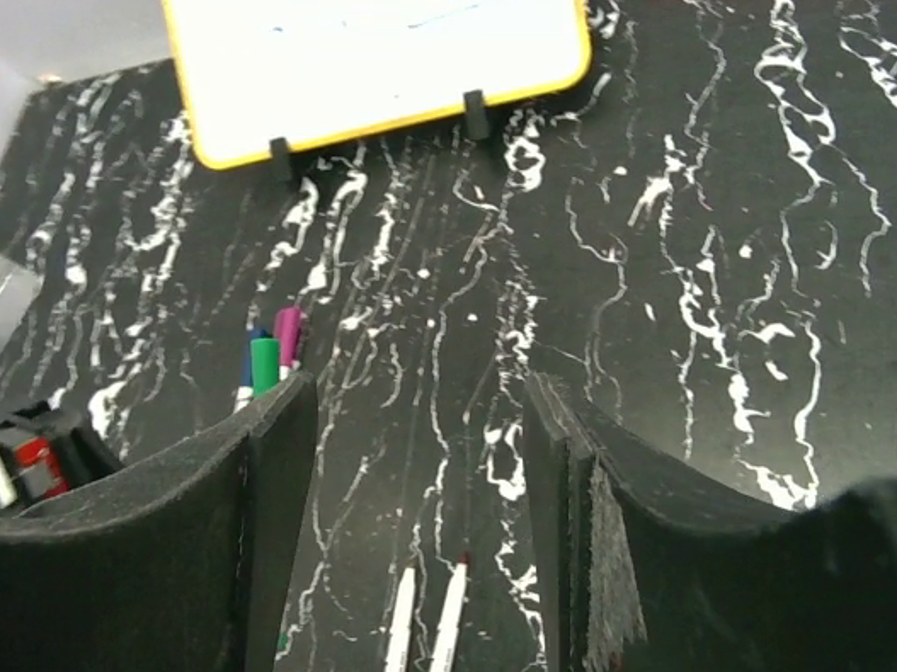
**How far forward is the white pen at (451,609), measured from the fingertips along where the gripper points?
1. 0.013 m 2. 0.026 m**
1

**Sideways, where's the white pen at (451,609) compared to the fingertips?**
right 0.006 m

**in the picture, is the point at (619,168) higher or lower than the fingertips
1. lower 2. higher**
2

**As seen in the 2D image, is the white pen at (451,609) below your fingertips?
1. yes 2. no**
1

